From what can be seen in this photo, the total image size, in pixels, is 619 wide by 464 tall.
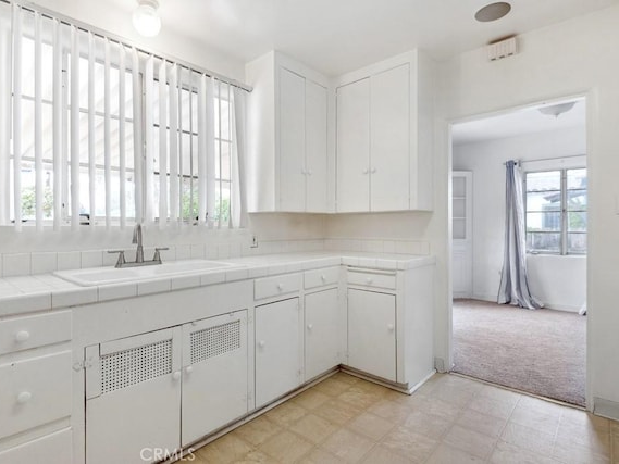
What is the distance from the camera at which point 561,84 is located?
234 centimetres

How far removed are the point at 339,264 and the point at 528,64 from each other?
1913 mm

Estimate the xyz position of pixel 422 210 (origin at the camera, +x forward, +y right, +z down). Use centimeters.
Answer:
(274, 87, -17)

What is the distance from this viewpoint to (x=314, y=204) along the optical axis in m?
3.02

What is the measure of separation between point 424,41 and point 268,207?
1.65m

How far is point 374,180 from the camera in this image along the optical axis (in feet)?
9.54

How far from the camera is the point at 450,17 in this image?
2257 millimetres

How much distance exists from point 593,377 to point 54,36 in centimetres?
365

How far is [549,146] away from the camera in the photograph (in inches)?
199

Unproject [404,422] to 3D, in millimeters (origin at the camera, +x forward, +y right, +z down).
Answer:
(2106, 559, 1131)

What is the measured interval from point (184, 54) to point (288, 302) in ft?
6.09

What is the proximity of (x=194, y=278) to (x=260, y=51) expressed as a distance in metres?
1.85

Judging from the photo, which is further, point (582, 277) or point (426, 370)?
point (582, 277)

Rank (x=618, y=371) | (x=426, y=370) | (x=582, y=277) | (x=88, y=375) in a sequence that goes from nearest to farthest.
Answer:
(x=88, y=375) → (x=618, y=371) → (x=426, y=370) → (x=582, y=277)

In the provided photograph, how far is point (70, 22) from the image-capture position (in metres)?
1.82

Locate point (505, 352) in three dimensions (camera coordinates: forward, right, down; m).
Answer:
(3.22, 1.75, 1.08)

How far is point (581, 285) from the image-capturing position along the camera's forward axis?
4756mm

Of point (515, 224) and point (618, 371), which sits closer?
point (618, 371)

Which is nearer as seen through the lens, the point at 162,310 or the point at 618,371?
the point at 162,310

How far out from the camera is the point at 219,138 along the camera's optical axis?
2.60 metres

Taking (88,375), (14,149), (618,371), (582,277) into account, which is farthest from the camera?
(582,277)

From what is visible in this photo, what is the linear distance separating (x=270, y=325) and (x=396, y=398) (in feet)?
3.34

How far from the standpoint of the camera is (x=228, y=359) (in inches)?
75.8
